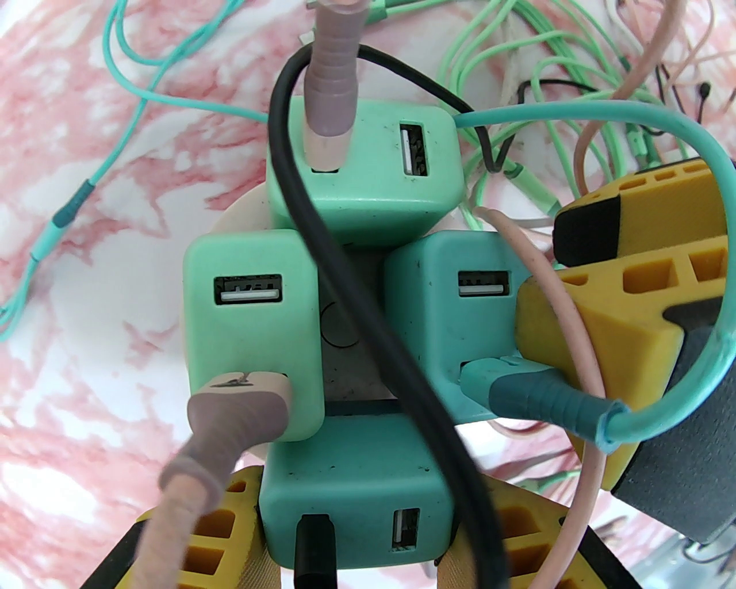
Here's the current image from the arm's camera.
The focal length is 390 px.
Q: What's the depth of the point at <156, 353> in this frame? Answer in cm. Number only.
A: 14.3
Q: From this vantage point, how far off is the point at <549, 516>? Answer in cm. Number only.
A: 6.2
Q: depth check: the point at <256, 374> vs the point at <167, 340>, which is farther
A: point at <167, 340>
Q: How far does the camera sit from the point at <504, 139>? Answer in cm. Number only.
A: 14.1
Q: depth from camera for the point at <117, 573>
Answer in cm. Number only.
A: 4.2
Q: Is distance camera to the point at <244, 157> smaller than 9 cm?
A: No
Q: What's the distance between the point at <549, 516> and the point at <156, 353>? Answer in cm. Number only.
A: 14.8
